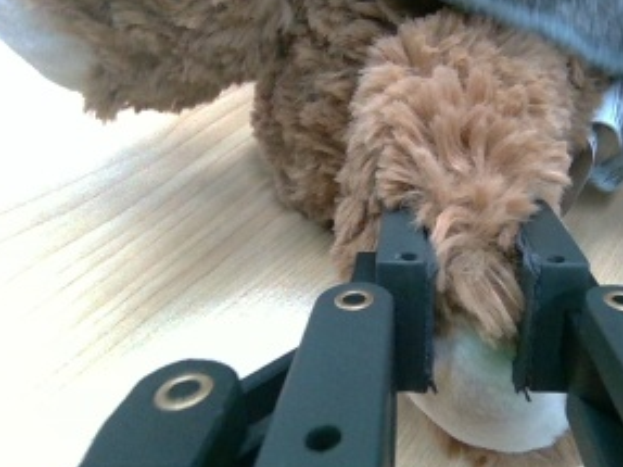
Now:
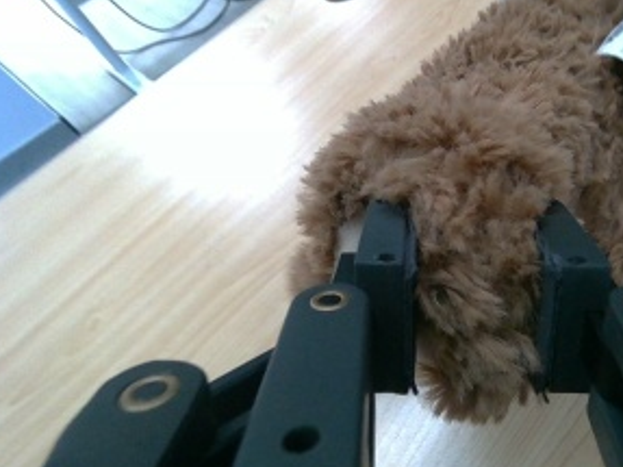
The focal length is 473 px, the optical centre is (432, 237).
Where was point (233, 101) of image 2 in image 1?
out of view
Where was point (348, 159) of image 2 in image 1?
moved
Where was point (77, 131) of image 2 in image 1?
out of view
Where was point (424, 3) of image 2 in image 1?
out of view
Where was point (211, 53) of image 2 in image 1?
out of view
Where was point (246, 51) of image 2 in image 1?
out of view
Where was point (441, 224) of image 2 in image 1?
moved
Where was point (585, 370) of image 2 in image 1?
on the gripper
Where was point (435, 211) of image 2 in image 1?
moved
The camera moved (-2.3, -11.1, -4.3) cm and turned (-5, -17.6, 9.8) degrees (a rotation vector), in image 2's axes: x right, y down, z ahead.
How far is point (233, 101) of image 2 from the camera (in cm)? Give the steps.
Same point in image 1: out of view, so can't triangulate
Depth by eye ~ 42.7 cm
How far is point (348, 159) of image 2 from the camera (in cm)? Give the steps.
Same point in image 1: it moved, so can't triangulate
Depth by eye ~ 10.9 cm
